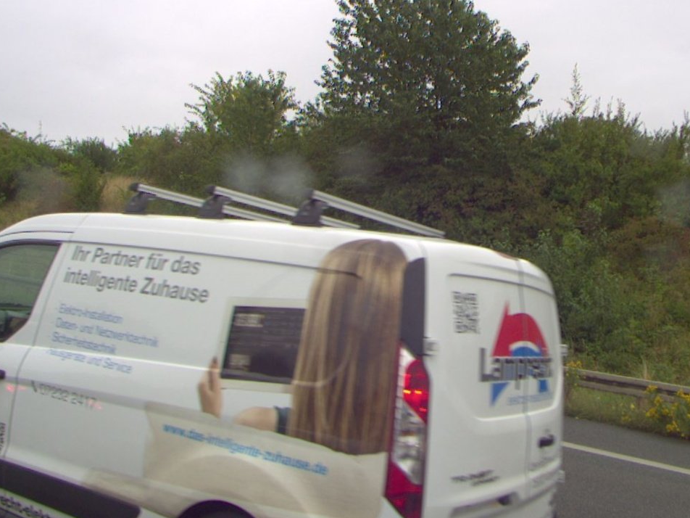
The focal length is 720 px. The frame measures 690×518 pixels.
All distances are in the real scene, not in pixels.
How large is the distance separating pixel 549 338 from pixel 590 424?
63 centimetres

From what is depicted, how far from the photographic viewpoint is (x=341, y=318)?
2616 millimetres

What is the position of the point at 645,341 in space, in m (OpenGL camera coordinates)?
(6.97, -1.83, -15.98)

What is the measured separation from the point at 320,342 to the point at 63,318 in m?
1.55

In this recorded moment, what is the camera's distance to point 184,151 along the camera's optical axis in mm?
30239

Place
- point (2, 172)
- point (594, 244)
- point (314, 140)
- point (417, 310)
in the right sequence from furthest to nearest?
point (2, 172) > point (314, 140) > point (594, 244) > point (417, 310)

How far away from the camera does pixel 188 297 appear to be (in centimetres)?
307

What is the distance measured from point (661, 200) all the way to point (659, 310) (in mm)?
4643

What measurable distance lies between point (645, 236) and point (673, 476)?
12.1 metres

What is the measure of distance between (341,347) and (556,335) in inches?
34.9

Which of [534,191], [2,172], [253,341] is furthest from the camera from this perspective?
[2,172]

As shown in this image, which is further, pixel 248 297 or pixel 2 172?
pixel 2 172

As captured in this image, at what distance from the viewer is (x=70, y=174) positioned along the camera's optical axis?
136 feet

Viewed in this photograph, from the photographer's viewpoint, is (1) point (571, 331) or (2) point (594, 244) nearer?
(1) point (571, 331)

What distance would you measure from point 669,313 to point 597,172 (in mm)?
6410

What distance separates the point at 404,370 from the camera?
240cm

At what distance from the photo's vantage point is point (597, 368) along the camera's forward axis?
3.38 m

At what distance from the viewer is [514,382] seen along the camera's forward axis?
98.6 inches

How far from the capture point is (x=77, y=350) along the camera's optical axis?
3.41m

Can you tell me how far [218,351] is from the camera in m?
2.91

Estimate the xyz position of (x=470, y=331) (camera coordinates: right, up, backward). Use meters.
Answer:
(0.42, -0.23, -2.34)

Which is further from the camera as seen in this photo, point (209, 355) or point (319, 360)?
point (209, 355)

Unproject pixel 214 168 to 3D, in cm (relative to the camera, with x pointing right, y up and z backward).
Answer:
(-497, 333, -2851)
